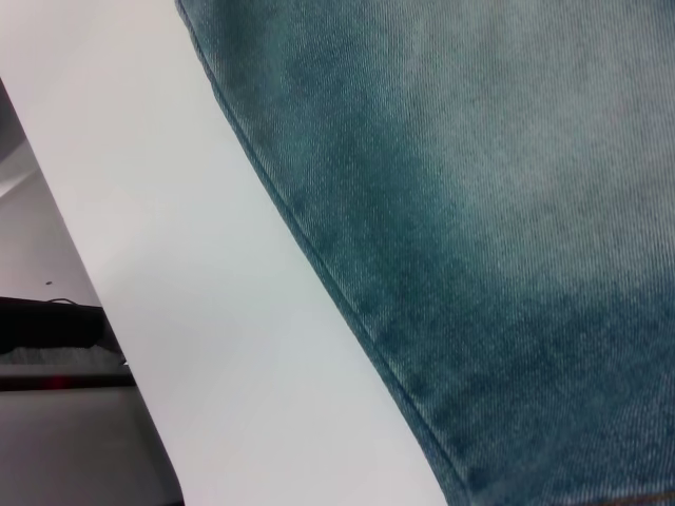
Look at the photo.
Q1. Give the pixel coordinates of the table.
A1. (212, 265)

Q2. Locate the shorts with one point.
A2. (506, 190)

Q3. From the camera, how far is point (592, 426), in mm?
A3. 198

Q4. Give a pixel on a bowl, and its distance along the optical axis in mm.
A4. no bowl visible

